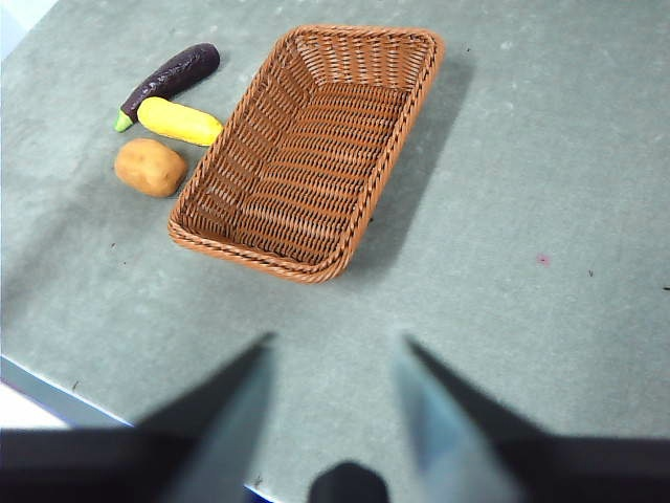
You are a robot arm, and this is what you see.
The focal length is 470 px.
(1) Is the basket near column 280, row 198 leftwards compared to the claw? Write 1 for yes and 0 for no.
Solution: 1
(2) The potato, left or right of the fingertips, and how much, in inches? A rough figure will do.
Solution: 8 in to the left.
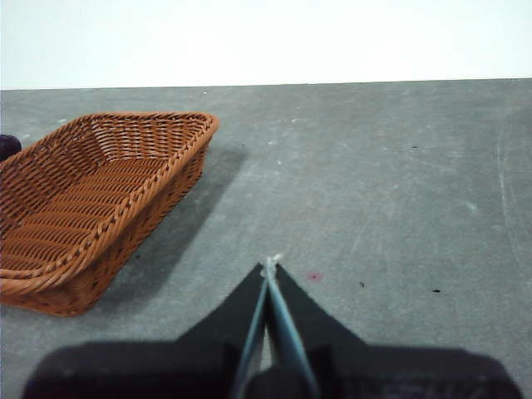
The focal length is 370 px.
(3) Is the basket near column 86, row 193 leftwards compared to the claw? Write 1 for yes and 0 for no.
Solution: 1
